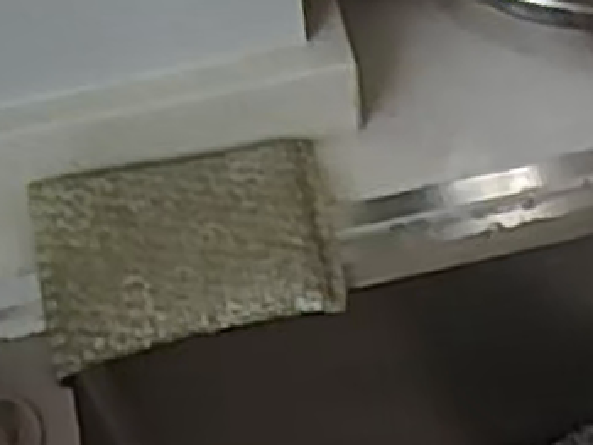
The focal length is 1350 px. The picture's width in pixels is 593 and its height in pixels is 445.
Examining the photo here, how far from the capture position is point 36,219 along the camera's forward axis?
0.553 meters

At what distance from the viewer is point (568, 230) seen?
54.9 cm

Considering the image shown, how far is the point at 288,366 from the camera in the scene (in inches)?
23.65

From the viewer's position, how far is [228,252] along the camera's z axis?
534 millimetres

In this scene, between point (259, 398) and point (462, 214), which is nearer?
point (462, 214)

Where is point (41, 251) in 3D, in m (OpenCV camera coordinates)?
(-0.101, 0.011, 0.546)

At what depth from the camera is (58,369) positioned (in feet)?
1.735

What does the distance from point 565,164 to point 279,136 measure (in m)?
0.121

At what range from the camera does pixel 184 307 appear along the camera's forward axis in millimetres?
526

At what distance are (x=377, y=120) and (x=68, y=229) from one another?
0.458ft

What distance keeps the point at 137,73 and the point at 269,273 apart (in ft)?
0.320

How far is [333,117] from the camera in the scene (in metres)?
0.570

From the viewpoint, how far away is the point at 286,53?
545 mm

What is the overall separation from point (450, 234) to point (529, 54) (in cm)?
9.4

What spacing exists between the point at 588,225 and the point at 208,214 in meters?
0.155

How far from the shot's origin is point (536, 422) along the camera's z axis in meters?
0.698

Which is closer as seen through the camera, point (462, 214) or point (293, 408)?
point (462, 214)

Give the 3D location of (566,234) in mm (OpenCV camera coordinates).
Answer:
(111, 5, 549)

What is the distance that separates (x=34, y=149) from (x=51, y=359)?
0.084 meters

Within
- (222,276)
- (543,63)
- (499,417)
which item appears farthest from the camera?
(499,417)

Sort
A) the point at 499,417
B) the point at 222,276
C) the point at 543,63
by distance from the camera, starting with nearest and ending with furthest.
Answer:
the point at 222,276
the point at 543,63
the point at 499,417

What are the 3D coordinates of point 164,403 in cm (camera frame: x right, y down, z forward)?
(-5.8, 8.0, 60.4)

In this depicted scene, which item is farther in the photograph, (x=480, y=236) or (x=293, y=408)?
(x=293, y=408)
